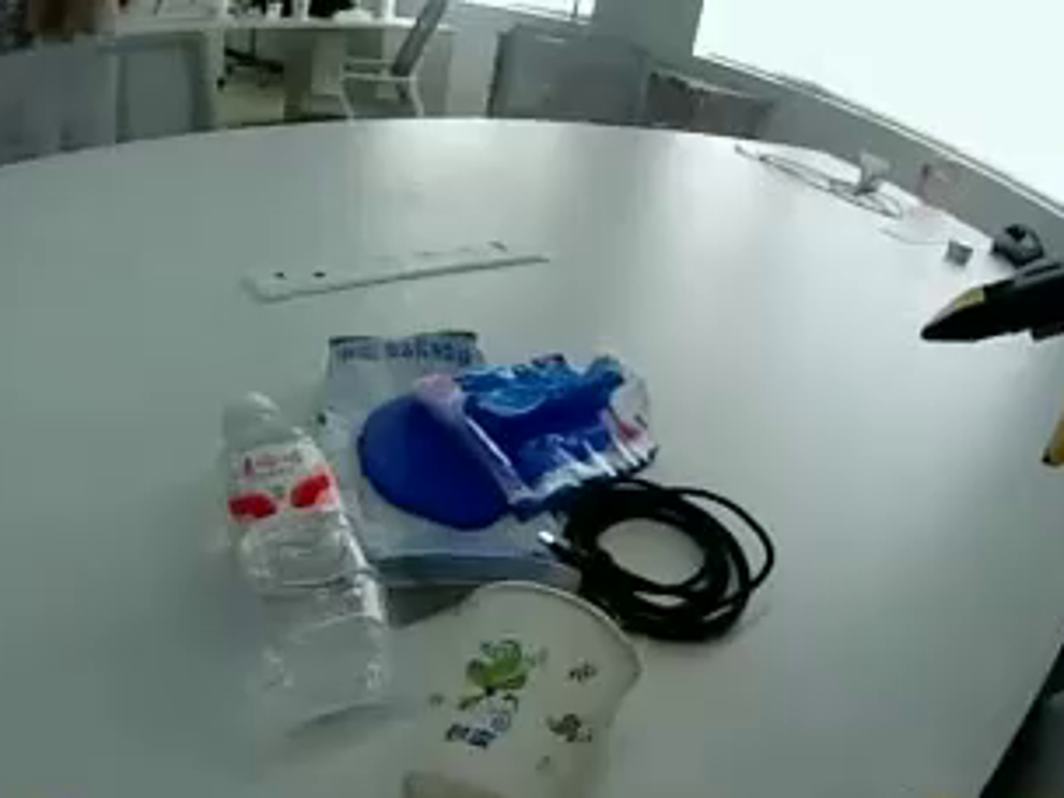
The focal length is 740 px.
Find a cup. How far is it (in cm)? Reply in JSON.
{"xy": [512, 715], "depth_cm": 23.5}
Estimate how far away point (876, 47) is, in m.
2.013
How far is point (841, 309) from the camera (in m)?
0.766
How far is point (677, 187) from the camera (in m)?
1.053
